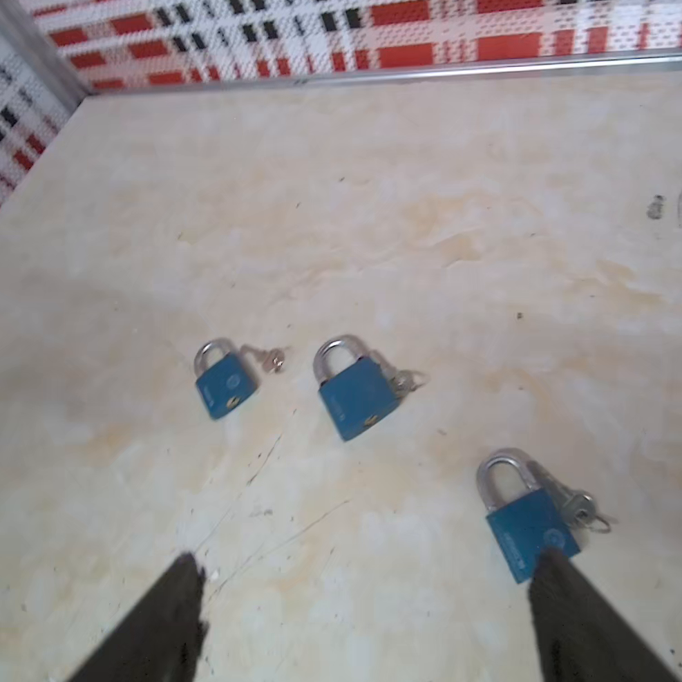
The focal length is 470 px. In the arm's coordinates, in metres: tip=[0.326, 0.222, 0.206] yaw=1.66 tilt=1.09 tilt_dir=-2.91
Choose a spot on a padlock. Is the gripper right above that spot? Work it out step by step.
Padlock: pixel (529, 526)
Going straight down, the gripper lands at: (452, 632)
Error right in the picture ≈ 0.048 m
Error up in the picture ≈ 0.045 m
Picture right, in the arm's axes = (cos(yaw), sin(yaw)) = (cos(1.66), sin(1.66)) = (-0.089, 0.996)
Picture up, in the arm's axes = (-sin(yaw), cos(yaw)) = (-0.996, -0.089)
Move = error right · picture right + error up · picture up = 0.048 · (-0.089, 0.996) + 0.045 · (-0.996, -0.089) = (-0.049, 0.044) m
Target = tip + move = (0.326, 0.222) + (-0.049, 0.044) = (0.277, 0.266) m
Distance to move = √((-0.049)² + 0.044²) = 0.066 m
Lined up (within 0.02 m)? 0.066 ≥ 0.02, so no
